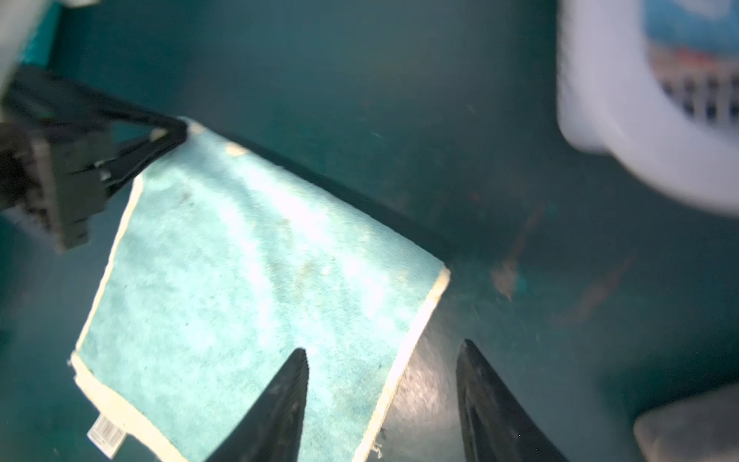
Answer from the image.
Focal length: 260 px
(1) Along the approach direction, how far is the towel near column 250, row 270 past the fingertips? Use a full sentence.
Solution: For the fingertips to be even with the towel near column 250, row 270, the arm must advance 9.6 cm.
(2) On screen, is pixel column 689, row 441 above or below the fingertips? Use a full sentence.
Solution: Pixel column 689, row 441 appears below the fingertips in the photo.
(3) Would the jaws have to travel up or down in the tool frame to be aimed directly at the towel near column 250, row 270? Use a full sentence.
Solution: In the gripper's frame, the vertical direction toward the towel near column 250, row 270 is down.
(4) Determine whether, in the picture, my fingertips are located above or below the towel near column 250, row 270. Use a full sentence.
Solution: The fingertips appear below the towel near column 250, row 270 in the picture.
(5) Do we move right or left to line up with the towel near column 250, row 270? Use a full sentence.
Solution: Aligning the TCP with the towel near column 250, row 270 requires a shift to the left.
